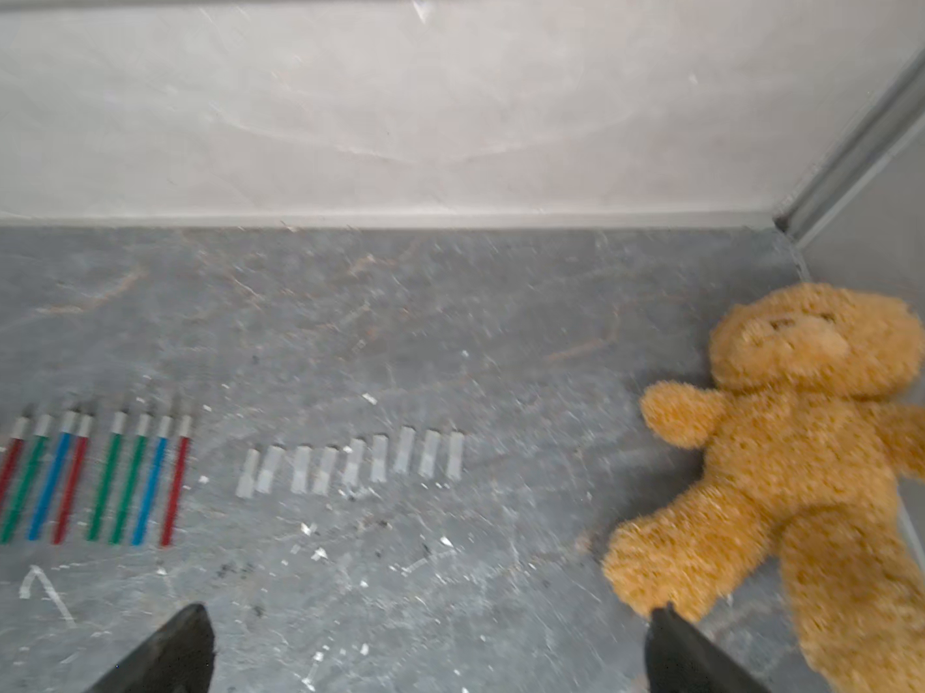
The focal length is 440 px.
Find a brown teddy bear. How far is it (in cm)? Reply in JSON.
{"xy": [815, 474], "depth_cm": 31.6}
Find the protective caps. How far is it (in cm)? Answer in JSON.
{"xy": [354, 459], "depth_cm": 40.9}
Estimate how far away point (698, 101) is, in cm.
43.9
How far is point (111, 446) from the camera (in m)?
0.422
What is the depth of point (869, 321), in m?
0.341
